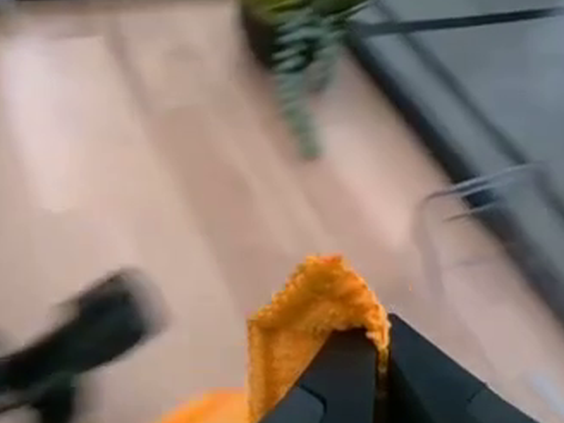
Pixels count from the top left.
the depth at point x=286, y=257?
0.427 metres

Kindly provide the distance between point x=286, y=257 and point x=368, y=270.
0.066 metres

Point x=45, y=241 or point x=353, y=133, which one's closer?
point x=45, y=241

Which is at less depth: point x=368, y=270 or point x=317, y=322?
point x=317, y=322

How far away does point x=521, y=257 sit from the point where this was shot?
0.468 metres

